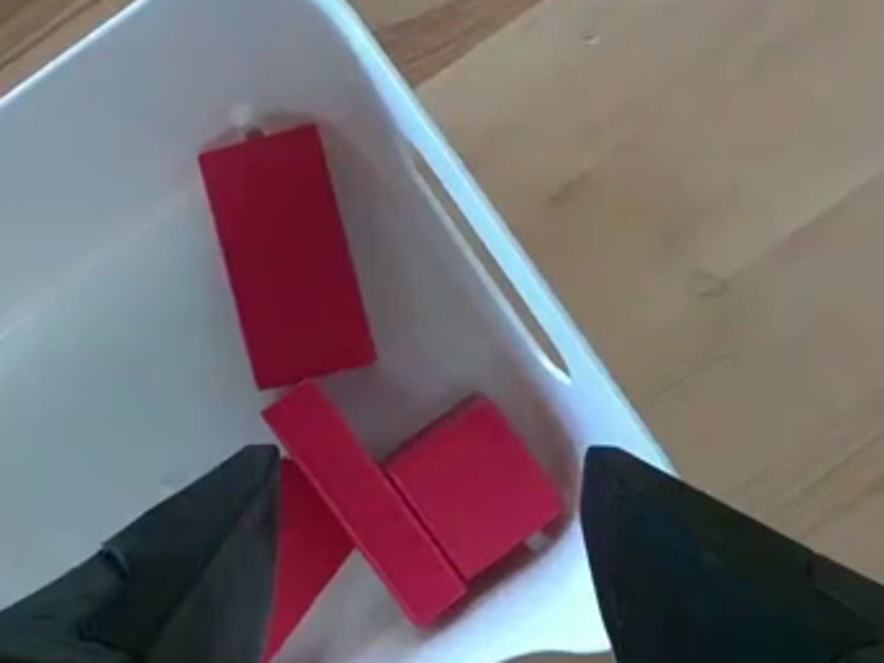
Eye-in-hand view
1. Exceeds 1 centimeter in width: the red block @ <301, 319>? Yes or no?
Yes.
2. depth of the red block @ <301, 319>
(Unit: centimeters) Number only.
20.7
